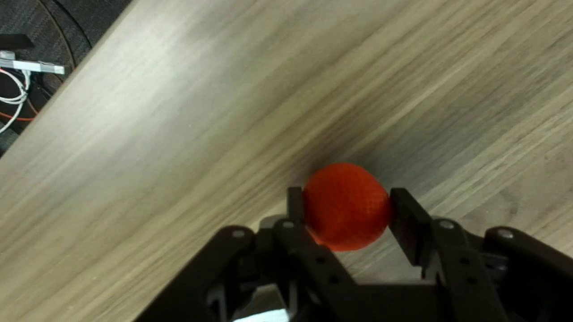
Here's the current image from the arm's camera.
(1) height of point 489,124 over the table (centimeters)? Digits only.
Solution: 0.0
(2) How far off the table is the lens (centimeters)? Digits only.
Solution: 16.9
